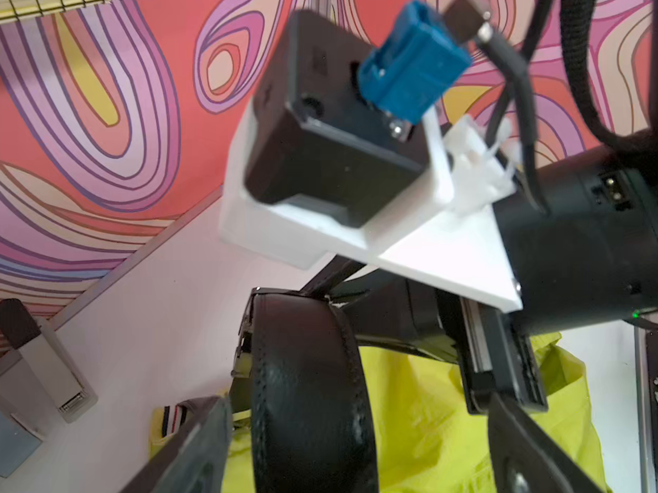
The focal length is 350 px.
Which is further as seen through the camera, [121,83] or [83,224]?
[83,224]

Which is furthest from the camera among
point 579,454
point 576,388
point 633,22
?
point 633,22

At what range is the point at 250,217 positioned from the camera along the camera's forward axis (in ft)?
0.26

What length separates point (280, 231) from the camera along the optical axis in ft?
0.27

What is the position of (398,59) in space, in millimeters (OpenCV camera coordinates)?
(13, -32, 60)

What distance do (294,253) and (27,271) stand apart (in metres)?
0.53

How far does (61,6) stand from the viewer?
0.702ft

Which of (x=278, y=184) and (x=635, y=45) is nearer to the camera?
(x=278, y=184)

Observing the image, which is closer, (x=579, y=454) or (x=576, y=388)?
(x=579, y=454)

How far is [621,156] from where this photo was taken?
10.5 centimetres

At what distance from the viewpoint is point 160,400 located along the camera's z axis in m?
0.45

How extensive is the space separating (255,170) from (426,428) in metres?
0.36

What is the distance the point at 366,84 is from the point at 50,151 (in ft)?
1.67

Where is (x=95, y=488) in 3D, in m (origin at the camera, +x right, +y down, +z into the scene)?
(-0.233, 0.227, 0.394)

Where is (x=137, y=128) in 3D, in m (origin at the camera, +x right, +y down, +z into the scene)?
(-0.272, -0.160, 0.516)

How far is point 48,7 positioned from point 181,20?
33.7 cm

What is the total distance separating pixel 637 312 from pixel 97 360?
0.54m

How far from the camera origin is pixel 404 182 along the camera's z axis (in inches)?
2.83

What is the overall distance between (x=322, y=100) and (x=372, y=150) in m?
0.01

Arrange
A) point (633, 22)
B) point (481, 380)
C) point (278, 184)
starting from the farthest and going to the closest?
point (633, 22) > point (481, 380) > point (278, 184)

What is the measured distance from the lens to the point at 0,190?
41.3cm

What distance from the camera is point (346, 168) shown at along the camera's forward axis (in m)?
0.07

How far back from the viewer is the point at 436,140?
2.94 inches
